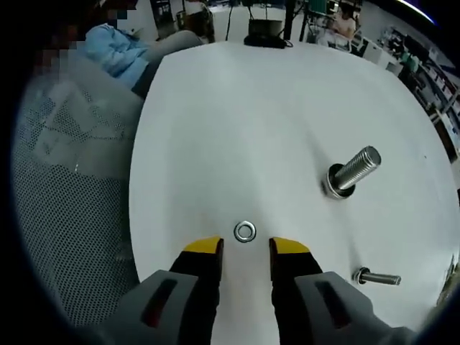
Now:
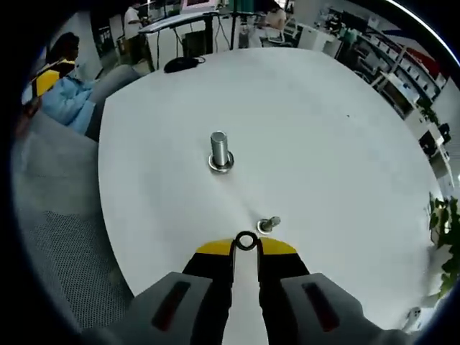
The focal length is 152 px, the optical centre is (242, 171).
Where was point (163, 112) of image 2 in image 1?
[250, 86]
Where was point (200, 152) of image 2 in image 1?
[308, 157]
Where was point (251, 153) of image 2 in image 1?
[363, 179]
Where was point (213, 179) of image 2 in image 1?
[324, 204]
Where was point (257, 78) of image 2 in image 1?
[354, 86]
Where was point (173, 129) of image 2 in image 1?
[268, 112]
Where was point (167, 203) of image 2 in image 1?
[250, 224]
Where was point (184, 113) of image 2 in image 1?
[281, 96]
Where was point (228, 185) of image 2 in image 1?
[339, 216]
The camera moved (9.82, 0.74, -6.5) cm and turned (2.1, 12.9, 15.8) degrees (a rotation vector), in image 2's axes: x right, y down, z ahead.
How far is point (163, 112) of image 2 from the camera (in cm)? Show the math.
Same point in image 1: (250, 86)
Lens distortion: too large to triangulate
Depth by eye ≈ 27.4 cm
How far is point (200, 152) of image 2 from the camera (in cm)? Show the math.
Same point in image 1: (308, 157)
Lens distortion: too large to triangulate
Depth by eye ≈ 23.4 cm
